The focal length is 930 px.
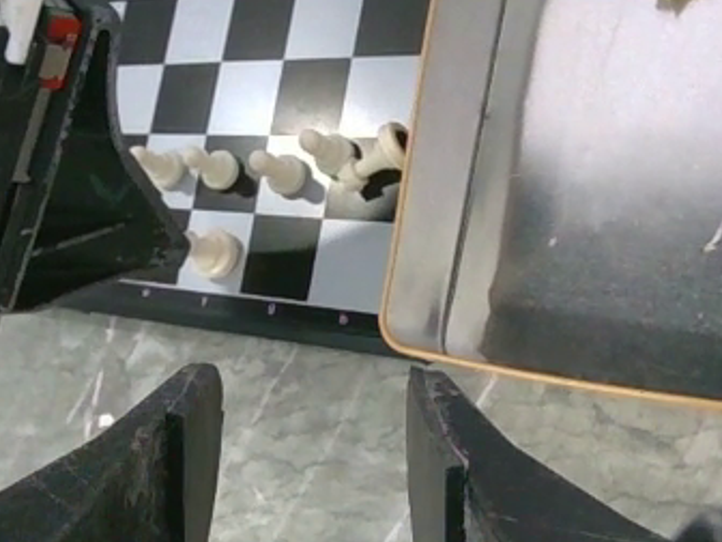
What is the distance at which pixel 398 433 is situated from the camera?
33.5 cm

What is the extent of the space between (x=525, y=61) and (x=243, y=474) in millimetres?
189

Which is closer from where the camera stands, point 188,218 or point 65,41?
point 65,41

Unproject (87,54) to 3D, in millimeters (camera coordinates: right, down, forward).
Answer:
(-70, -55, 237)

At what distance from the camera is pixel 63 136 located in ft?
0.79

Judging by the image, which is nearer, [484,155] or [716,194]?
[716,194]

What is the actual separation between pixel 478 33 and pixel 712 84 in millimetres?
82

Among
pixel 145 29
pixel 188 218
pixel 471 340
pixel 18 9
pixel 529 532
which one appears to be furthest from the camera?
pixel 145 29

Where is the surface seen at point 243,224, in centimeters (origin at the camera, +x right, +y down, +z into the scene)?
(-4.6, -1.8, 36.6)

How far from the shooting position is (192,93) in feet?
1.29

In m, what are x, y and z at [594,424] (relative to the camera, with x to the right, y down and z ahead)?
(0.075, 0.050, 0.303)

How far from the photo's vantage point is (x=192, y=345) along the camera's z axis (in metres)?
0.39

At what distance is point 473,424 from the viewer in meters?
0.12

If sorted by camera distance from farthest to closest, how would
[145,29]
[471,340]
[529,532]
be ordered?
[145,29], [471,340], [529,532]

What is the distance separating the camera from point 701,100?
304mm

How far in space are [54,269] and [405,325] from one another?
114 mm

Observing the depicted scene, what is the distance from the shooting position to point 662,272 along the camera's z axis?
29.9cm

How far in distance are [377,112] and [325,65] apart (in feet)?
0.11

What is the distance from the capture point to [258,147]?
37.1 centimetres

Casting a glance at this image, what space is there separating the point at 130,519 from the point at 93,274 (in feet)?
0.74

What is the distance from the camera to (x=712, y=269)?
29.2cm

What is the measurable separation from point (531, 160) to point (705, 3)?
3.00 inches

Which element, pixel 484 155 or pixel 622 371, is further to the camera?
pixel 484 155
